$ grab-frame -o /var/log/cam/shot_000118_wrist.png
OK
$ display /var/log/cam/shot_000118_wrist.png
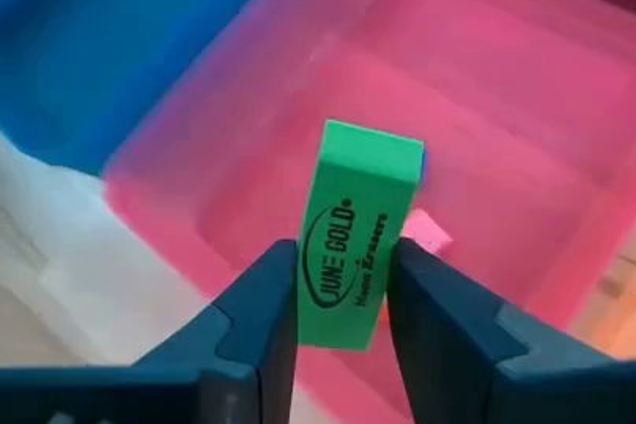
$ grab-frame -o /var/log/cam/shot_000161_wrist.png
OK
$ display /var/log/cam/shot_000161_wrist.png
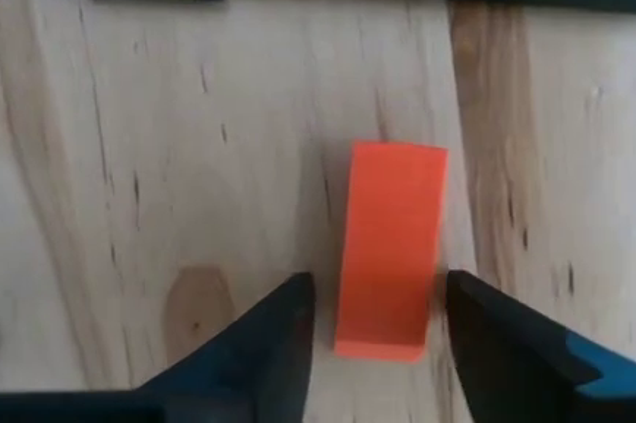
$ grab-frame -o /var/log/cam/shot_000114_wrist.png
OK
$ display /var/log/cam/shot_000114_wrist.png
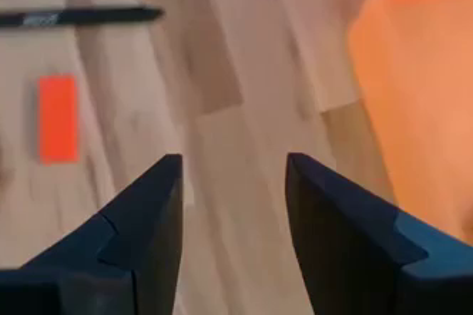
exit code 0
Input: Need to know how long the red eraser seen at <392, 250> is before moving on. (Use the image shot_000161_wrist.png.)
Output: about 0.044 m
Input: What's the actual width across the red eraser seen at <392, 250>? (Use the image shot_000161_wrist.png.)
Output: about 0.019 m
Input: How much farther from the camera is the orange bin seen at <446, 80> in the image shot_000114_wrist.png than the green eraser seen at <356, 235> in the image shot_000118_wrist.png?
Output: 0.205 m
